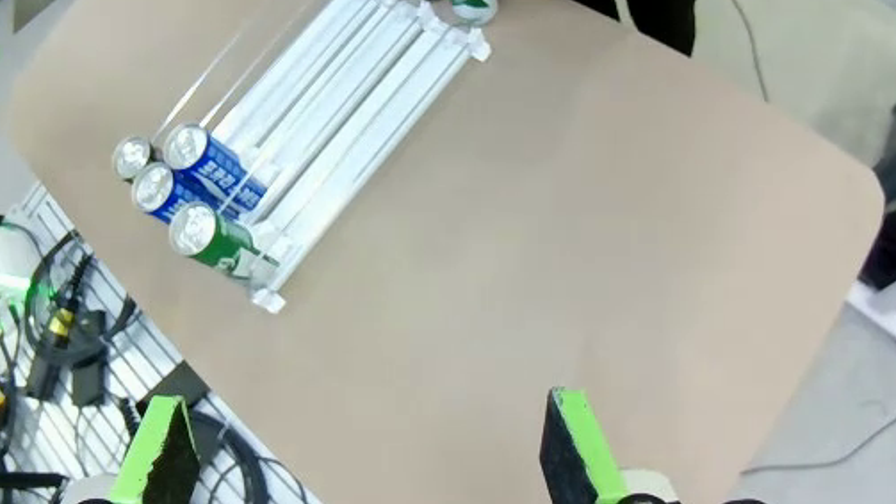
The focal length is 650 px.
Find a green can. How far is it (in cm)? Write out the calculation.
Position in the image: (200, 232)
Edges: (205, 263), (224, 219)
Size in the image = sqrt((224 - 205)**2 + (263 - 219)**2) = 48 px
True size ~ 4.6 cm
Depth = focal length * true size / size in the image = 650 * 4.6 / 48 = 62.3 cm
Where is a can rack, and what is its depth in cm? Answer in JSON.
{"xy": [339, 97], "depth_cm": 75.2}
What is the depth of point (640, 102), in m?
0.638
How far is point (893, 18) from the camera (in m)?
1.387
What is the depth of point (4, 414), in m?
0.929
